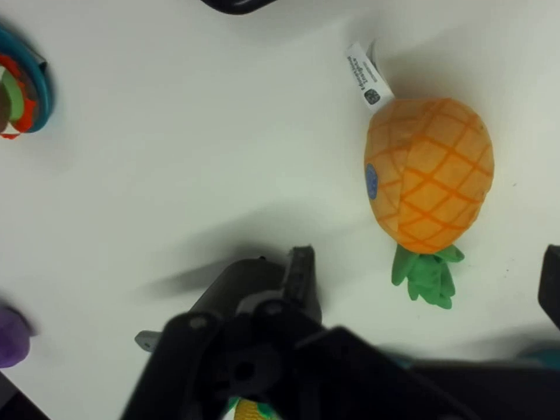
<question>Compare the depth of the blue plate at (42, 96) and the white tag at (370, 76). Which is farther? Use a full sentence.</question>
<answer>Of the blue plate at (42, 96) and the white tag at (370, 76), the camera is farther from the blue plate.</answer>
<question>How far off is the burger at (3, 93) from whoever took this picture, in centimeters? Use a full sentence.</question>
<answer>Along the camera's viewing axis, the burger at (3, 93) is 35.0 centimeters out.</answer>
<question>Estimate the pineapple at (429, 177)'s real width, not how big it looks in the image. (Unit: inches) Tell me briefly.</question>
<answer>The width of the pineapple at (429, 177) is 3.0 inches.</answer>
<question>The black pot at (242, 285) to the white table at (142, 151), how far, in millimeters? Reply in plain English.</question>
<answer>Straight-line distance, the black pot at (242, 285) to the white table at (142, 151): 154 millimeters.</answer>
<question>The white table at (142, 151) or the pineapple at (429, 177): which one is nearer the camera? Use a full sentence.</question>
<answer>Comparing the white table at (142, 151) with the pineapple at (429, 177), the nearer to the camera is the pineapple.</answer>
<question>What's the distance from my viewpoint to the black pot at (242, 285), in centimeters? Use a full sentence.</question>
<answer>From the lens, the black pot at (242, 285) is about 35.3 centimeters away.</answer>
